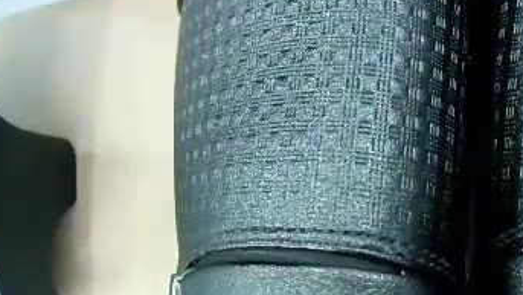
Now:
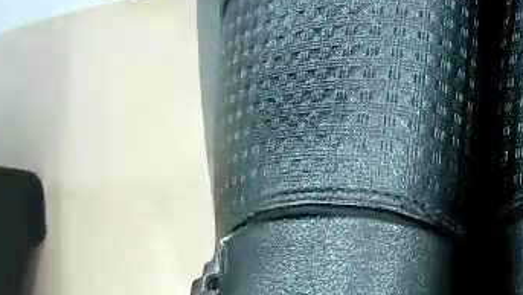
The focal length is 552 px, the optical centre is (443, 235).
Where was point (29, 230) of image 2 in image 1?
[60, 195]
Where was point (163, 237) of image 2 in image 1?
hidden
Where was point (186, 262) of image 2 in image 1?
hidden
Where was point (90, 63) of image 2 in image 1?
[125, 40]
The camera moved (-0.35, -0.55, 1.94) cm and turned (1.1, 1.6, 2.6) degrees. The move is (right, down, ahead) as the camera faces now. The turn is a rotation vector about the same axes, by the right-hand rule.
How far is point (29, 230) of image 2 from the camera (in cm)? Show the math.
In image 1: (60, 195)
Lens distortion: too large to triangulate
Depth by eye ≈ 28.4 cm
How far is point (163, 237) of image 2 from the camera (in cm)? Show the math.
In image 1: hidden, so can't triangulate
Depth by eye ≈ 29.6 cm
